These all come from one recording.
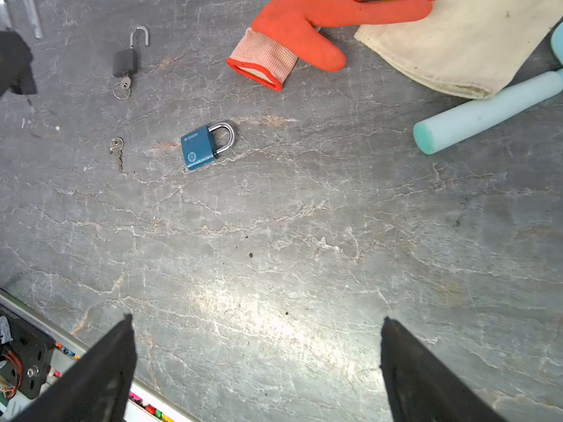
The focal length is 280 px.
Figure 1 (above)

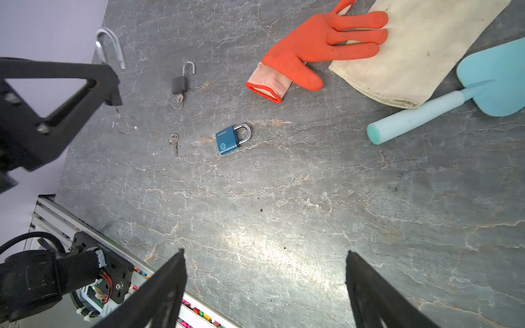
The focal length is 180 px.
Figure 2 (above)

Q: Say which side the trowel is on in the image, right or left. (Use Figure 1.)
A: right
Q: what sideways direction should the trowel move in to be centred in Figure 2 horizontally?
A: left
